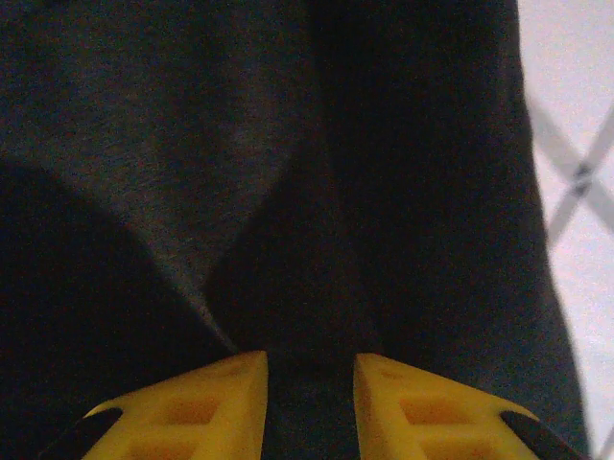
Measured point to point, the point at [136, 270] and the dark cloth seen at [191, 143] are 3.4 cm apart.
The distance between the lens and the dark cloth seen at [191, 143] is 9.4 cm.
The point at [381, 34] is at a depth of 10.5 cm.
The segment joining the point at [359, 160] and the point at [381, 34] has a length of 3.5 cm.
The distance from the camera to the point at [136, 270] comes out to 9.2 cm.
